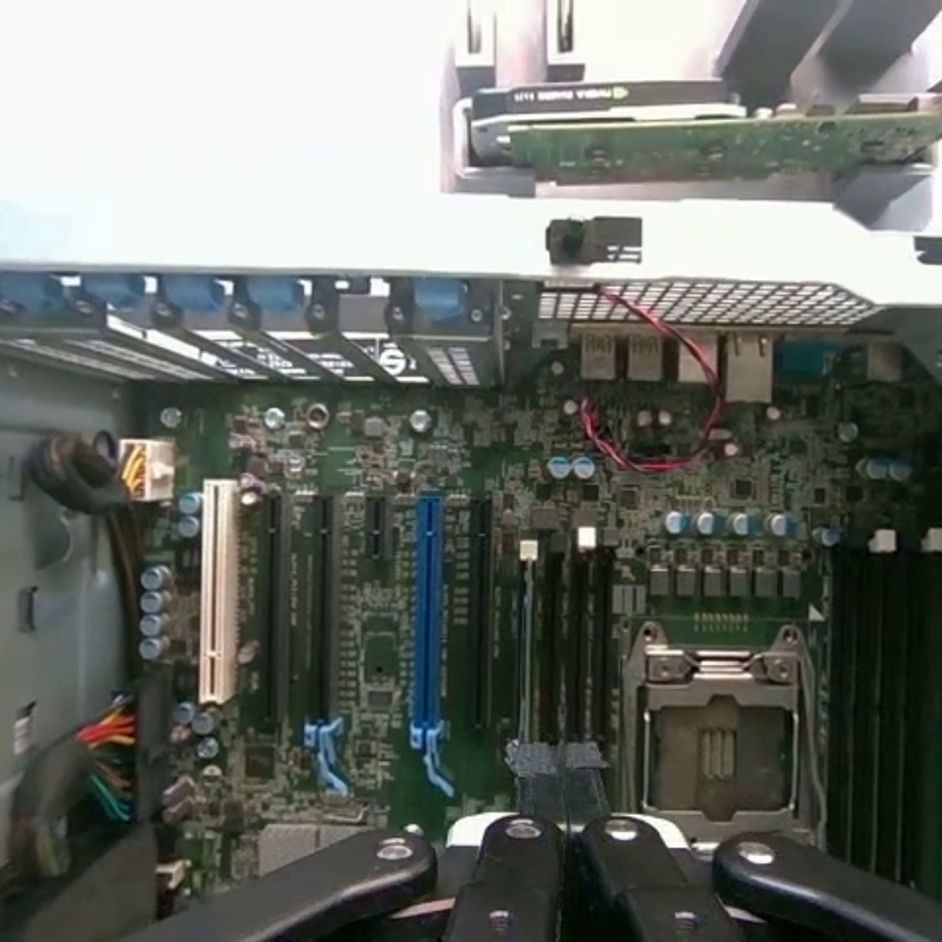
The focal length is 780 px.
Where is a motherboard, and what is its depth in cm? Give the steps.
Pixel: (407, 583)
Endpoints: (143, 644), (831, 581)
Span in pixels = √((831 - 143)² + (644 - 581)²) = 691 px
Actual span ≈ 27.3 cm
Distance from the camera = focal length · actual span / span in pixels = 780 · 27.3 / 691 = 30.8 cm
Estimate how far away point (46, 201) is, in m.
0.16
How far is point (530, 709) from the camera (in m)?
0.31
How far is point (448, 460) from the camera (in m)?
0.31
